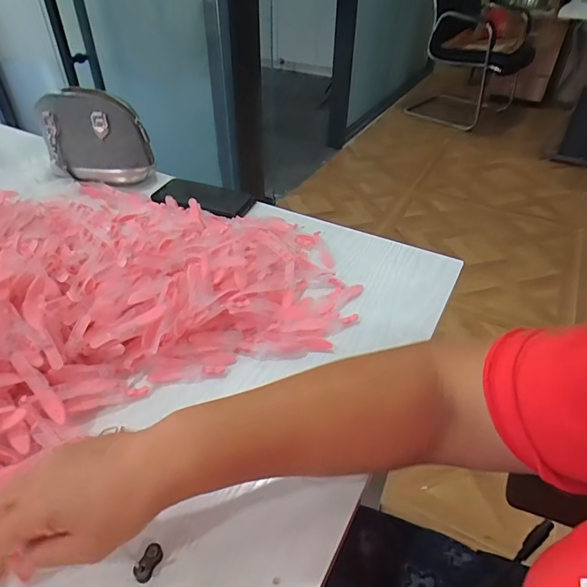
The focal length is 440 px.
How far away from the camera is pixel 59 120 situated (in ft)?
2.343

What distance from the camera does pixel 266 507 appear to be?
14.03 inches

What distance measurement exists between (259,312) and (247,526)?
215 millimetres

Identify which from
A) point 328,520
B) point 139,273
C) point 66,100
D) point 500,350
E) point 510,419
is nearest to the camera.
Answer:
point 510,419

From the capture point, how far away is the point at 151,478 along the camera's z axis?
27.9 centimetres

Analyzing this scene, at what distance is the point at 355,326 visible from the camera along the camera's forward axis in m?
0.518

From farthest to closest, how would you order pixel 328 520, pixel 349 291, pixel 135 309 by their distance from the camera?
pixel 349 291, pixel 135 309, pixel 328 520

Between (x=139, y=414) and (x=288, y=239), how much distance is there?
0.328m

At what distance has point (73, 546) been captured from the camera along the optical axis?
0.274 meters

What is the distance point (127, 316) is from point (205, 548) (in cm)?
23.1

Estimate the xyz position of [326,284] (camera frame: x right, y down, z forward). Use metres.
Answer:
(0.043, -0.011, 0.576)

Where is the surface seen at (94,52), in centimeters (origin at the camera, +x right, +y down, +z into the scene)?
(-92.7, -112.3, 206.8)

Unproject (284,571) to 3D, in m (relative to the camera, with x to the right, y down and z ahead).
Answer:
(-0.007, 0.203, 0.324)

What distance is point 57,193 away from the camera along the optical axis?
28.98 inches

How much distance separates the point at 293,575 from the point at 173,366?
0.733 feet

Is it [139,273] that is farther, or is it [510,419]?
[139,273]

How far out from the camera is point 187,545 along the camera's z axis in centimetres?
33.5

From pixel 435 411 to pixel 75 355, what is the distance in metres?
0.333

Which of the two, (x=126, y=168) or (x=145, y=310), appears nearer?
(x=145, y=310)

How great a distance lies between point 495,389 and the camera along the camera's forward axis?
26.7cm

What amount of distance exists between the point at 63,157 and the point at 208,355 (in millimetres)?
510

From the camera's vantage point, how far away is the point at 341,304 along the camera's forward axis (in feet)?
1.785
